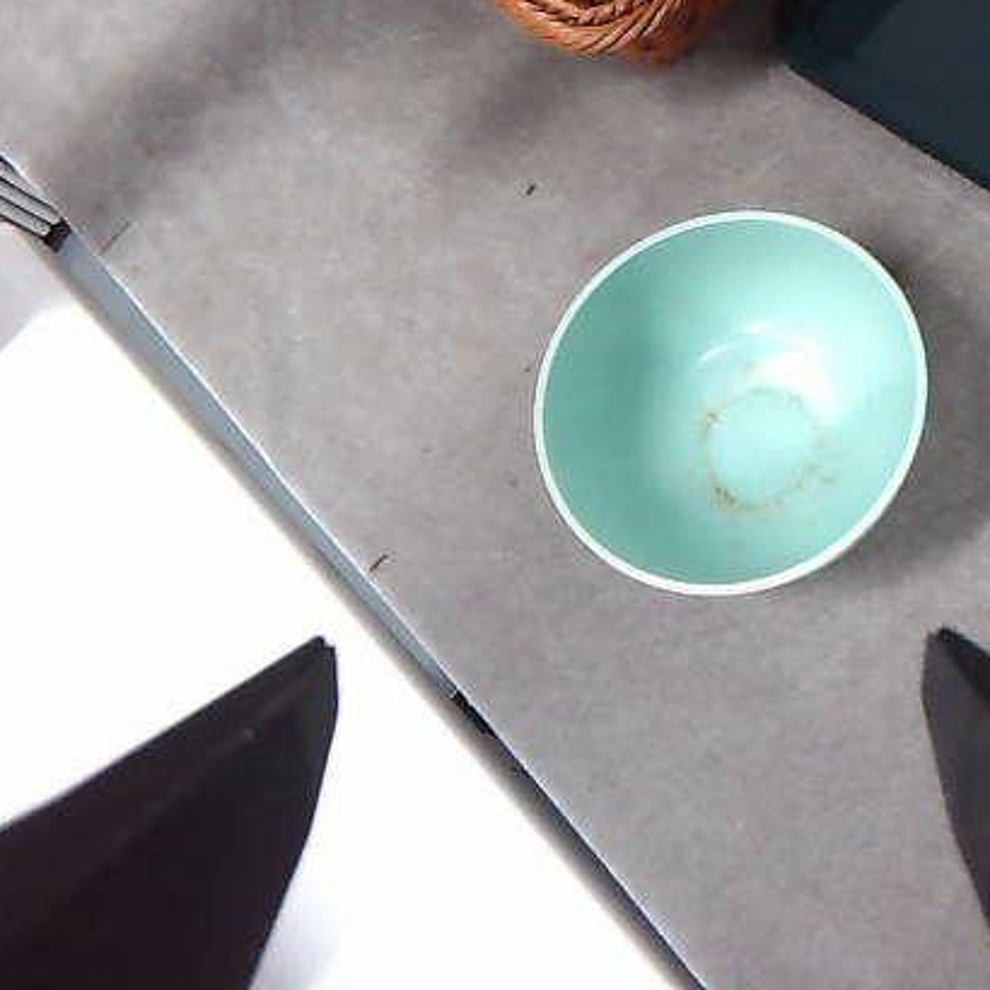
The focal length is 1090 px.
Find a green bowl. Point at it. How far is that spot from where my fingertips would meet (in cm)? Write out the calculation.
Where the fingertips would meet: pixel (638, 668), depth: about 12.3 cm
Green bowl: pixel (732, 392), depth: about 37.7 cm
Forward = object depth - fingertip depth = 37.7 - 12.3 = 25.4 cm
Right of the fingertips: about 3.5 cm
Down from the fingertips: about -3.5 cm
Total distance = sqrt(forward^2 + right^2 + down^2) = sqrt(25.4^2 + 3.5^2 + (-3.5)^2) = 25.9 cm
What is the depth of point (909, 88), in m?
0.390
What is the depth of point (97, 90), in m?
0.540
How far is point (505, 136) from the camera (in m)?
0.449
